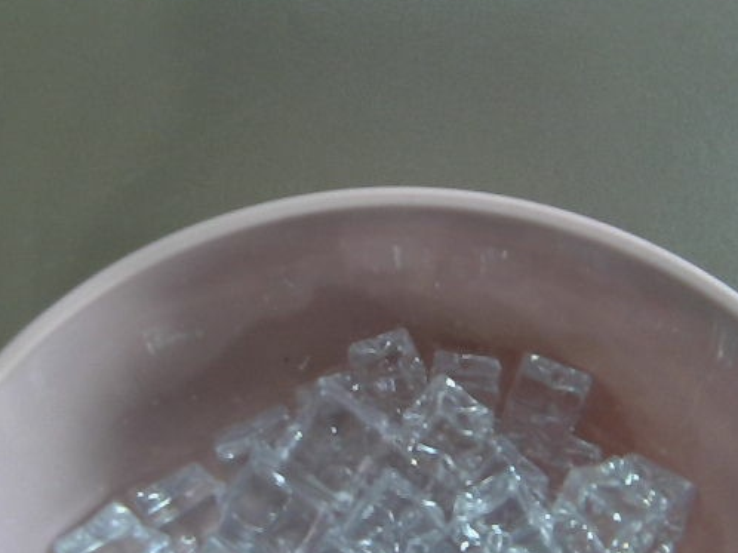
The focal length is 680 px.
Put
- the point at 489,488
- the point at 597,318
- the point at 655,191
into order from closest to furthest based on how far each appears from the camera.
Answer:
the point at 597,318, the point at 489,488, the point at 655,191

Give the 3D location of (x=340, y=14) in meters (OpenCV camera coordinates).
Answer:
(-0.009, -0.084, 0.219)

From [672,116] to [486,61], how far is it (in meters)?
0.060

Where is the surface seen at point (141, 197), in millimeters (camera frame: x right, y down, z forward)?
(-73, -25, 220)

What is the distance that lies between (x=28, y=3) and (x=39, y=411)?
0.150m

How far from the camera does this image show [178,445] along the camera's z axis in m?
0.190

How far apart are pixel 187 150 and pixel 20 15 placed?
71 millimetres

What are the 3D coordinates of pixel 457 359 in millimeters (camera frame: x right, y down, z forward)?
(24, 22, 184)

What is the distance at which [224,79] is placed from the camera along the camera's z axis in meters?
0.220

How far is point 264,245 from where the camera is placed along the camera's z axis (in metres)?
0.130

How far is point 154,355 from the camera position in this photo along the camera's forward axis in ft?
0.501

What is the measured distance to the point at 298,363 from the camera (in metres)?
0.191

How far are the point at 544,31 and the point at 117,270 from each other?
0.521 feet

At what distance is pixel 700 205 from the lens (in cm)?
21.7

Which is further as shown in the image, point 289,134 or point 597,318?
point 289,134

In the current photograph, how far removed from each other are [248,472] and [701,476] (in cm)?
11.2

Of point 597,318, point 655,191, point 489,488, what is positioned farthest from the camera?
point 655,191

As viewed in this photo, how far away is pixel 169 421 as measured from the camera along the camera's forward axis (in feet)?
0.601

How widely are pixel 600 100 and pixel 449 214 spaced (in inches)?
4.74

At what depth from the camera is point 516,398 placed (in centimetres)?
18.1

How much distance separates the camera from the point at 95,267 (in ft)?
0.723

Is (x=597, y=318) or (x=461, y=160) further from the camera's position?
(x=461, y=160)
